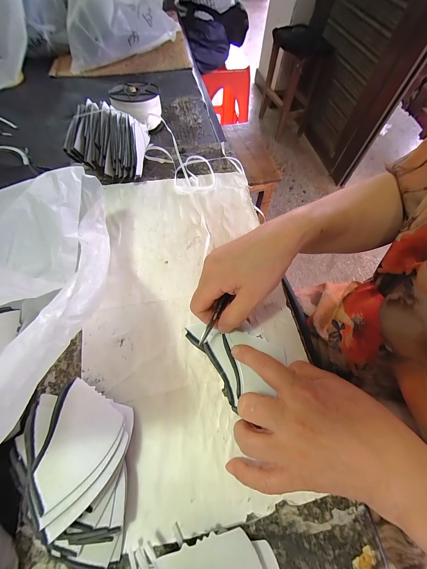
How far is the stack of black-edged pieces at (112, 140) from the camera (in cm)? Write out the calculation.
Edges: (69, 124), (144, 162)
Actual size ≈ 13.7 cm
Size in the image = sqrt((144 - 69)^2 + (162 - 124)^2) = 84 px
Focal length ≈ 230 px
Depth = focal length * actual size / size in the image = 230 * 13.7 / 84 = 37.5 cm
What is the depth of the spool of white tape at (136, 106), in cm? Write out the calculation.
Edges: (110, 103), (161, 103)
Actual size ≈ 10.0 cm
Size in the image = 161 - 110 = 51 px
Depth = focal length * actual size / size in the image = 230 * 10.0 / 51 = 45.1 cm
